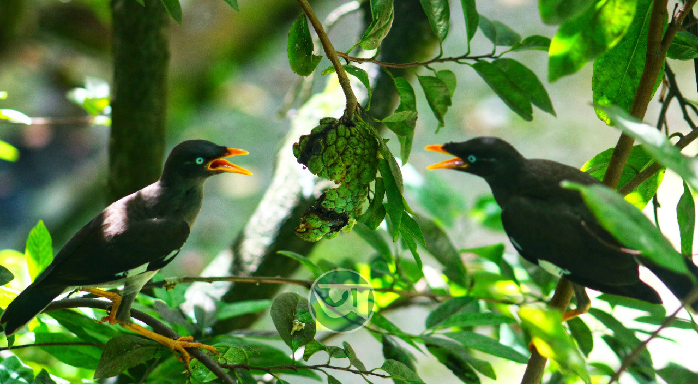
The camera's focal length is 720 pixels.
Input: Give me the longest visible dimension of the green leaf at (630, 226). Measure in mm.
Output: about 110 mm
Input: Let me know the depth of the green leaf at (630, 226). Measure in mm.
Output: about 487 mm
